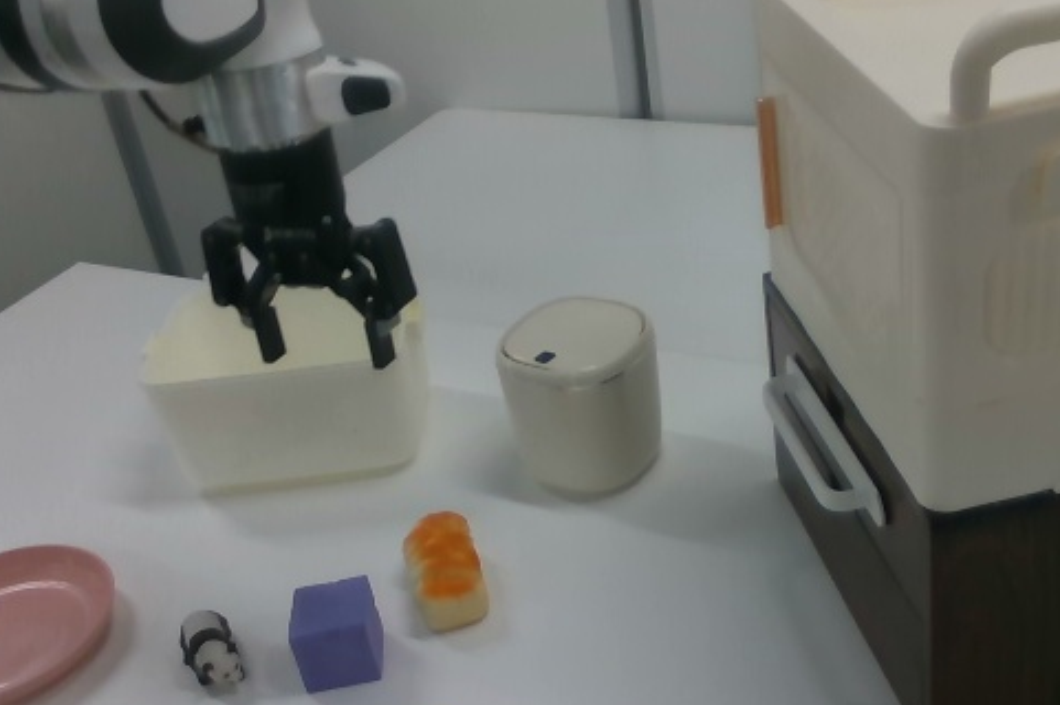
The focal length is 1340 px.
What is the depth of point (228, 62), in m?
0.82
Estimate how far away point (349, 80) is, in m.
0.86
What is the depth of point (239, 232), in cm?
92.4
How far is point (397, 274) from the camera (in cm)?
90.9
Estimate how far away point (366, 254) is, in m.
0.89
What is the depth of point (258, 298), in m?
0.94
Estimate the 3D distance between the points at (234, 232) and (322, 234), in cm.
7.6
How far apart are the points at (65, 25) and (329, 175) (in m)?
0.20
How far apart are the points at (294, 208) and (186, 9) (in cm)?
16.1
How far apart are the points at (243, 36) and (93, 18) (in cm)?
9.1
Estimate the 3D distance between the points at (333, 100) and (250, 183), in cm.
7.6
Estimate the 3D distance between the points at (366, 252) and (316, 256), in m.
0.04
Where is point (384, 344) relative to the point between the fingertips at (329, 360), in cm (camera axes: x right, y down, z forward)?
4.5, -0.9, -3.3
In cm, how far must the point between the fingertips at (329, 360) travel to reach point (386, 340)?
6.0
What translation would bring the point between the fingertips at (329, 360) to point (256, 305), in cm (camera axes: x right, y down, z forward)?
-4.8, -3.8, -1.7
